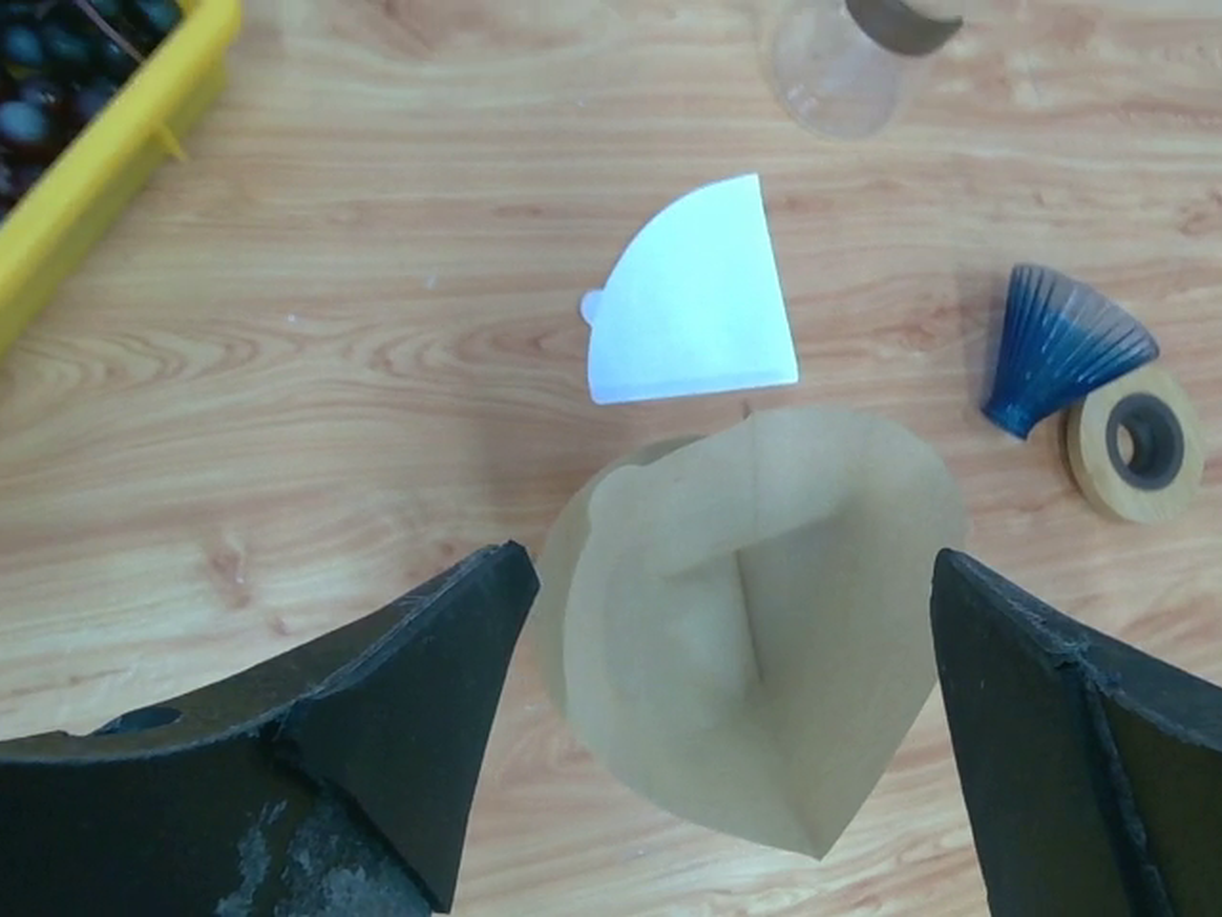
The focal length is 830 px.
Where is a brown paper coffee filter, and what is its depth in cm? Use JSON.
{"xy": [728, 625], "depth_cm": 24.2}
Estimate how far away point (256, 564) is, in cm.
36.0
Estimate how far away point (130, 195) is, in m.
0.353
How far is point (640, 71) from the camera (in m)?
0.445
